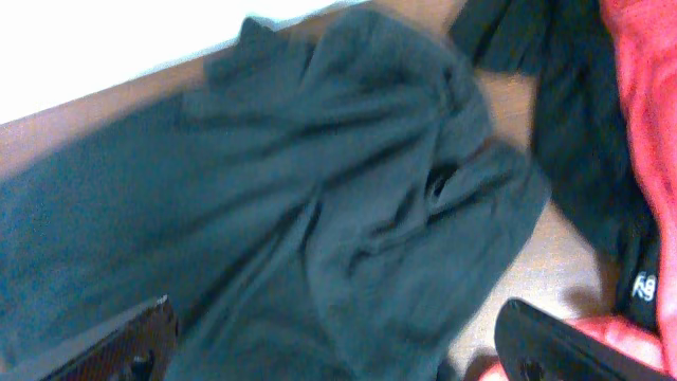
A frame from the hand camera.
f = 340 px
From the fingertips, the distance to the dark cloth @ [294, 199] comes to 25.7cm.
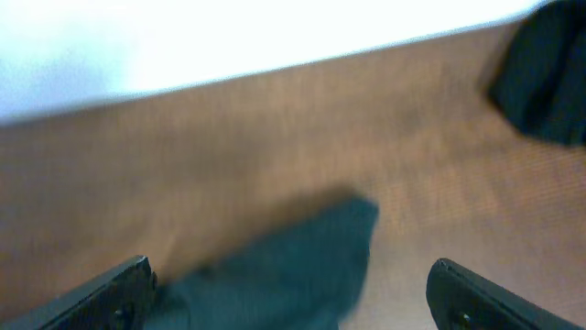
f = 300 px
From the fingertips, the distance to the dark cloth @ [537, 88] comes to 23.5cm.
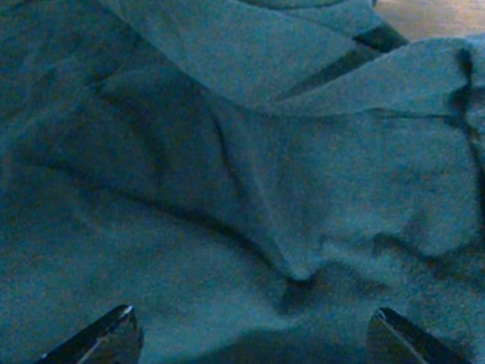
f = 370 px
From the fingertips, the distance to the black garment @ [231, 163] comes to 9.2cm.
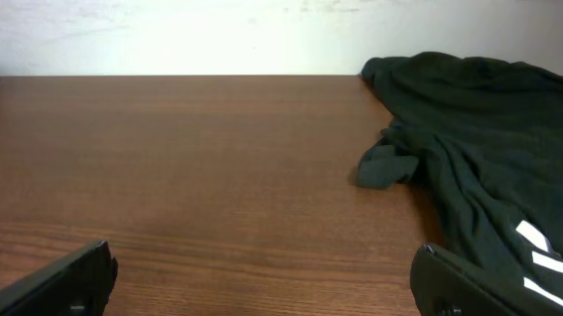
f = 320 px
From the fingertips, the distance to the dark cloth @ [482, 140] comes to 39.2cm.
